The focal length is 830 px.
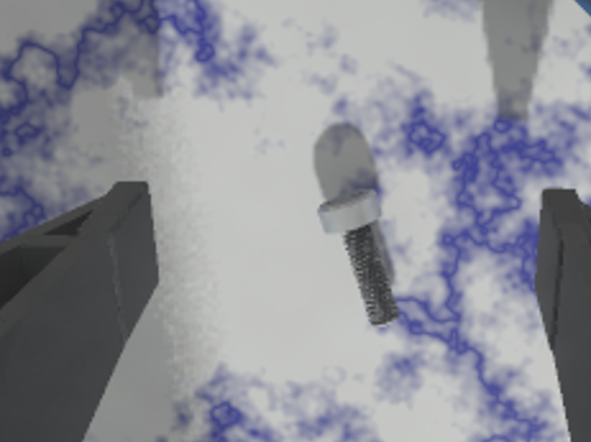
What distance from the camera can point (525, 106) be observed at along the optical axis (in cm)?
14.9

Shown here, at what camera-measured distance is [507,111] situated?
15.0 centimetres

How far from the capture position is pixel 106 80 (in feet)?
0.531

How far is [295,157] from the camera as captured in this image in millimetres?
159

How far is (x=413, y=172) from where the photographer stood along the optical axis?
156 mm

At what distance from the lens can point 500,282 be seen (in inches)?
6.23

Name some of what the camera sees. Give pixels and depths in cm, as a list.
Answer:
- bolt (362,249): 15.3 cm

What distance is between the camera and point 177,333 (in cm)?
17.2

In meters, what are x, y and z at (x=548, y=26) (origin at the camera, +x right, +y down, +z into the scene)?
(0.046, -0.036, 0.145)

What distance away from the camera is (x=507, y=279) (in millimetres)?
158
